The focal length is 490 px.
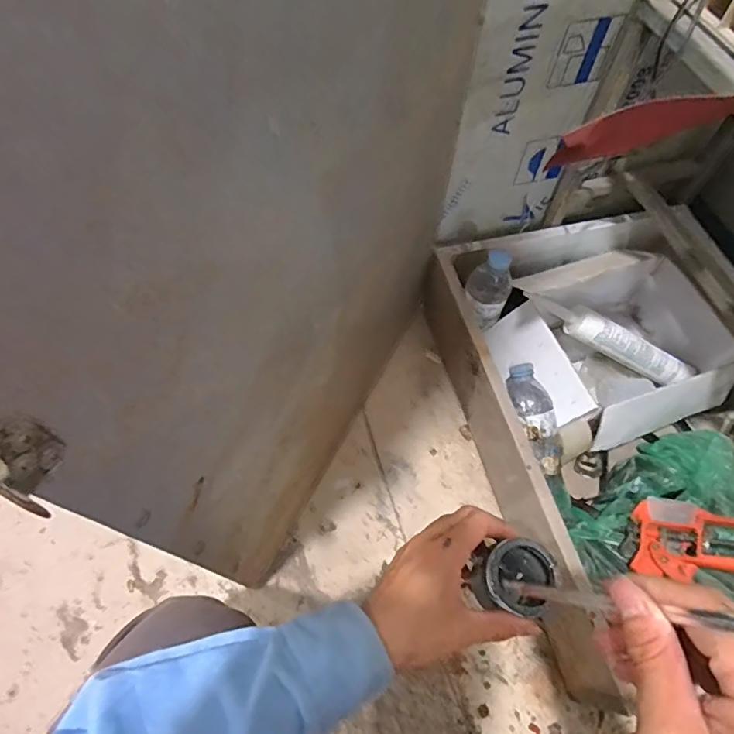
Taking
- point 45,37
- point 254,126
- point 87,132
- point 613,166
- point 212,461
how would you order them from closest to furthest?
point 45,37, point 87,132, point 254,126, point 212,461, point 613,166

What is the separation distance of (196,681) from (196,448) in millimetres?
150

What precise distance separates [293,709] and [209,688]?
2.18 inches

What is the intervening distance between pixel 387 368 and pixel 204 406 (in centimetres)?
55.0

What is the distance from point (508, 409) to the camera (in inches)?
25.77

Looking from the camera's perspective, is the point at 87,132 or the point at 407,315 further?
the point at 407,315

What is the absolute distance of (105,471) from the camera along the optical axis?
0.240 metres

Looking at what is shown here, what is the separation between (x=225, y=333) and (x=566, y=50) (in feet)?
1.807

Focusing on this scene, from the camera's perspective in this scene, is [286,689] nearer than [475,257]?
Yes

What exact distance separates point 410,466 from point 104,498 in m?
0.565

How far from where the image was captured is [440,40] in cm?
39.3

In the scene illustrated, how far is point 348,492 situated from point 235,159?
585mm

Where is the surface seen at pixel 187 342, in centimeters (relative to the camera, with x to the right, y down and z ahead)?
(-9.2, -1.3, 25.4)

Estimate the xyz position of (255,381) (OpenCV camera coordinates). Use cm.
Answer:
(-8.1, 1.0, 36.0)

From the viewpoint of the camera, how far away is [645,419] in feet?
2.273

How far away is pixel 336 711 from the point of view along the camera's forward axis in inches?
12.59

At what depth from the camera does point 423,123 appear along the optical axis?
1.466ft

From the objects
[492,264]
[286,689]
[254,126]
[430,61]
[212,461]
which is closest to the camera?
[254,126]

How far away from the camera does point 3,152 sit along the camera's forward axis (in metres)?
0.136

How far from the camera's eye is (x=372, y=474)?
756 millimetres

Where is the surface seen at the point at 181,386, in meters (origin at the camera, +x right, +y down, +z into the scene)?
(-0.101, 0.011, 0.269)

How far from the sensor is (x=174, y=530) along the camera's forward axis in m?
0.338

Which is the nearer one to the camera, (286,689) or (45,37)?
(45,37)
